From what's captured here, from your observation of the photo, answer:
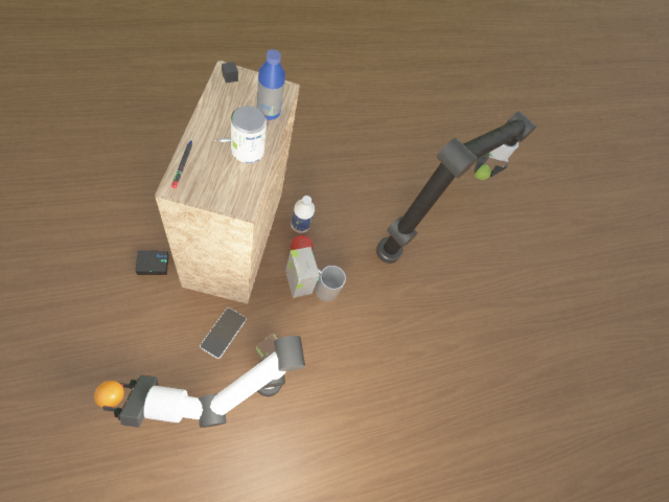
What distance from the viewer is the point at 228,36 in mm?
1905

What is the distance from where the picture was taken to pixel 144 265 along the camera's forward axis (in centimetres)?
138.0

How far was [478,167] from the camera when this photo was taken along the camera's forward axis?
1.68 m

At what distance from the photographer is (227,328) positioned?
136.9 cm

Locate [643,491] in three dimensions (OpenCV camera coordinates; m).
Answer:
(0.968, 0.751, 1.413)

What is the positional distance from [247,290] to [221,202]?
0.41 metres

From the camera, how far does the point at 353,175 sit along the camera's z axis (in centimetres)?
172.0

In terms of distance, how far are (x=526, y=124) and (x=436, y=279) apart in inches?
23.04

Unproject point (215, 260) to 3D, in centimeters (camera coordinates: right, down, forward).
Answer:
(-30.8, 2.6, 117.3)

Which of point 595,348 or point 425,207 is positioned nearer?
point 425,207

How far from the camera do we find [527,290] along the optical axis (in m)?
1.65

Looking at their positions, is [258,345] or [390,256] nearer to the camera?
[258,345]

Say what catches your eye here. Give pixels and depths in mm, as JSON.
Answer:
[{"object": "block", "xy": [230, 72], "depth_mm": 1086}, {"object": "can", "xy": [248, 134], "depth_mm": 929}, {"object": "box", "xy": [152, 263], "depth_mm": 1388}]

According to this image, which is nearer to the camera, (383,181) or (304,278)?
(304,278)

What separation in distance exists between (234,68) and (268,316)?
2.381 feet

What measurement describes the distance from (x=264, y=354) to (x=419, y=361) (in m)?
0.50

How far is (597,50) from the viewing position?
7.807 ft

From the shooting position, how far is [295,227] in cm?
154.6
